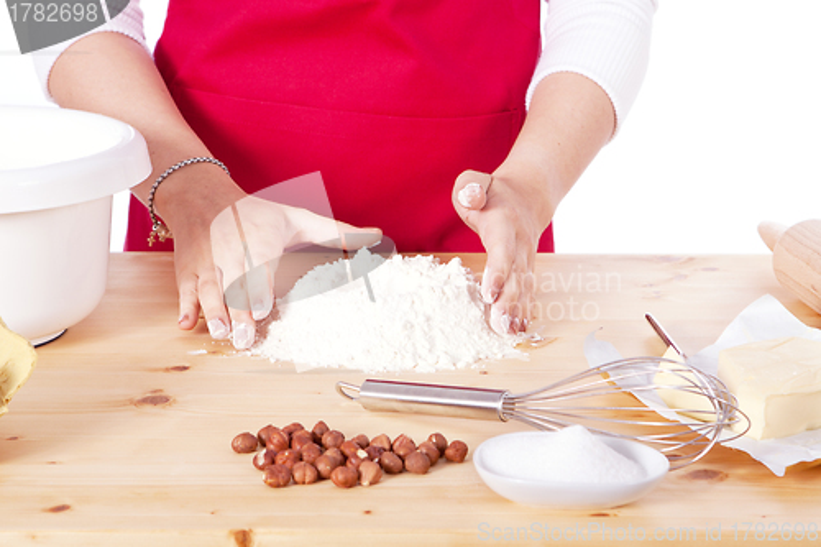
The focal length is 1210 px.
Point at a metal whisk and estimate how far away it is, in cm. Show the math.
Pixel: (587, 406)
Edges: (337, 390), (747, 419)
Apparent size = √((747 − 337)² + (419 − 390)²) = 411 px
Real size ≈ 25.5 cm
Distance from the camera = focal length × real size / apparent size = 1210 × 25.5 / 411 = 75.1 cm
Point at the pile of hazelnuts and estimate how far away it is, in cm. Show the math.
Pixel: (340, 455)
Edges: (233, 450), (465, 455)
Apparent size = √((465 − 233)² + (455 − 450)²) = 232 px
Real size ≈ 13.5 cm
Distance from the camera = focal length × real size / apparent size = 1210 × 13.5 / 232 = 70.4 cm
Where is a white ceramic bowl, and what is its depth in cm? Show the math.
Pixel: (572, 490)
Edges: (481, 478), (665, 473)
Apparent size = √((665 − 481)² + (478 − 473)²) = 184 px
Real size ≈ 10.1 cm
Distance from the camera = focal length × real size / apparent size = 1210 × 10.1 / 184 = 66.4 cm
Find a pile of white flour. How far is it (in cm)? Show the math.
Pixel: (386, 322)
Edges: (271, 326), (518, 339)
Apparent size = √((518 − 271)² + (339 − 326)²) = 247 px
Real size ≈ 17.7 cm
Distance from the camera = focal length × real size / apparent size = 1210 × 17.7 / 247 = 86.7 cm
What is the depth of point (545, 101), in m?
1.064
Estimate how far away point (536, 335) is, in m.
0.896
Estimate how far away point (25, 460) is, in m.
0.715
